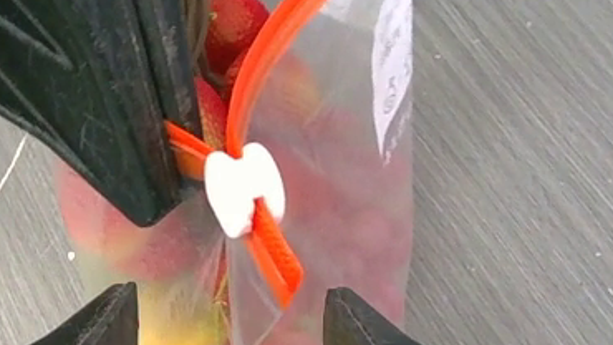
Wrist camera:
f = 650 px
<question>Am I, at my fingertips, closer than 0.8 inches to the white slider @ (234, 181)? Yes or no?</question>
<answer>No</answer>
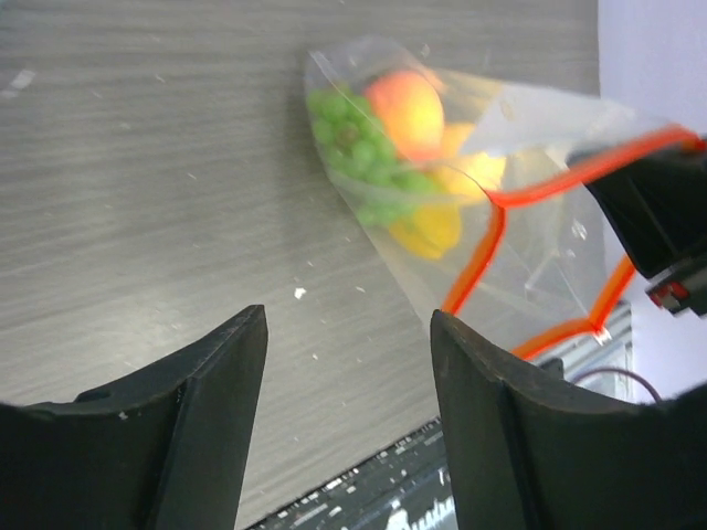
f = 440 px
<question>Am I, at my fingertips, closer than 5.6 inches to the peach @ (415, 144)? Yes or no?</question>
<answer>No</answer>
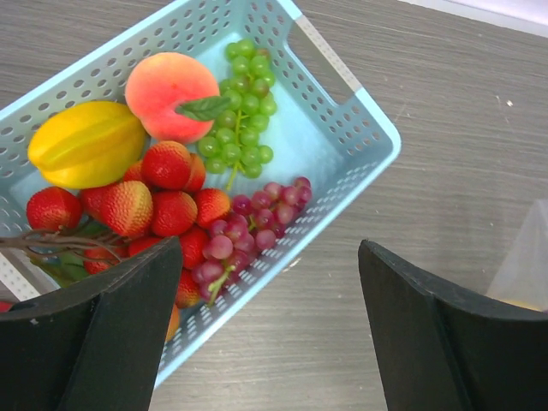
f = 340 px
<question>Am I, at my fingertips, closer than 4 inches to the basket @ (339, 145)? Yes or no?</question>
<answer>No</answer>
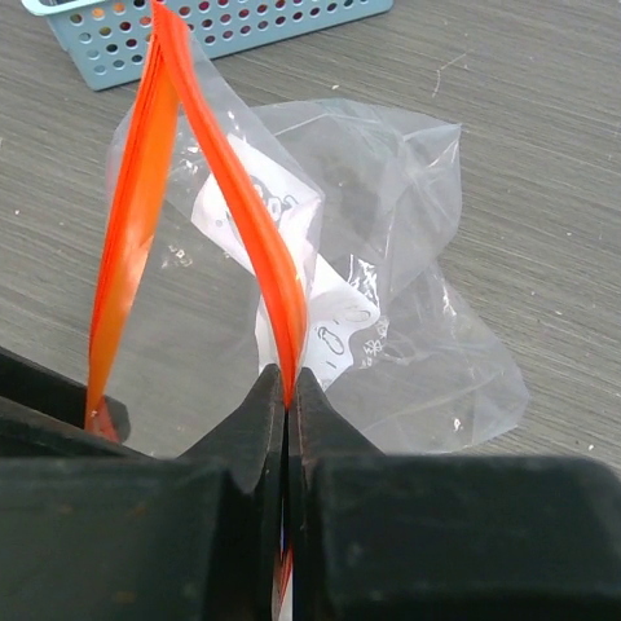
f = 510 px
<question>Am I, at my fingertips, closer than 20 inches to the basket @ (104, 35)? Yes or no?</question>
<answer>Yes</answer>
